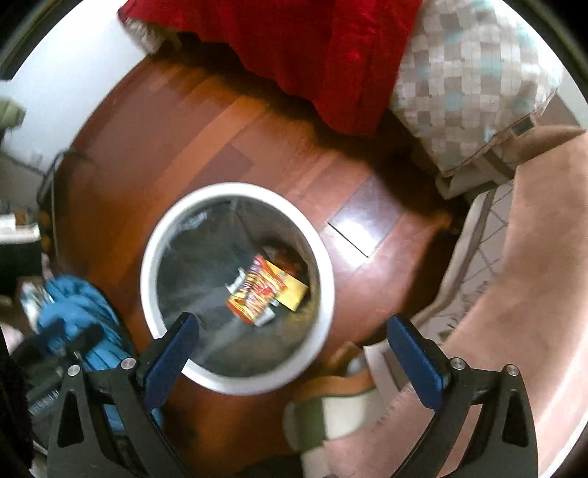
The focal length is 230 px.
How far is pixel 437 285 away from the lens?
44.2 centimetres

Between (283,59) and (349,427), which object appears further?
(283,59)

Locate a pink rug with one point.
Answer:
[515, 294]

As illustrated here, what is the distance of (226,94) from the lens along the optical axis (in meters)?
0.600

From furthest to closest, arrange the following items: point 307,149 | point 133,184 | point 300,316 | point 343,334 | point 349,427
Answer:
point 133,184, point 307,149, point 343,334, point 300,316, point 349,427

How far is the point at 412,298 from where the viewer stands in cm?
44.8

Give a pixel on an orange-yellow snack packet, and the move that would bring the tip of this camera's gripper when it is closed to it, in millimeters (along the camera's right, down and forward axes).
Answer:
[257,289], offset (-65, 35, 280)

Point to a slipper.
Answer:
(331,405)

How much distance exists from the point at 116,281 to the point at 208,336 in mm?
503

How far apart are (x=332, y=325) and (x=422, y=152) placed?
449 mm

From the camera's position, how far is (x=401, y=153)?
1.614 ft

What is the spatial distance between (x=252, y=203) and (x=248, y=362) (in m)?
0.204

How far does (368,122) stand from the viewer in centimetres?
38.7

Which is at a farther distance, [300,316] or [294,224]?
[300,316]

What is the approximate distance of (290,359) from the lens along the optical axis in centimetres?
22.4

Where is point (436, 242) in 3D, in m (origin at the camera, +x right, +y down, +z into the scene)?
(0.337, -0.017, 0.454)

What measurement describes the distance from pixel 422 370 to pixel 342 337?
42.1cm

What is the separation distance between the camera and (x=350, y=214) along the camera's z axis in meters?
0.493

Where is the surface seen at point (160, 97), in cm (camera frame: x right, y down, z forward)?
(-54.9, -63.3, 66.2)

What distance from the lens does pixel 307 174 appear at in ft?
1.704
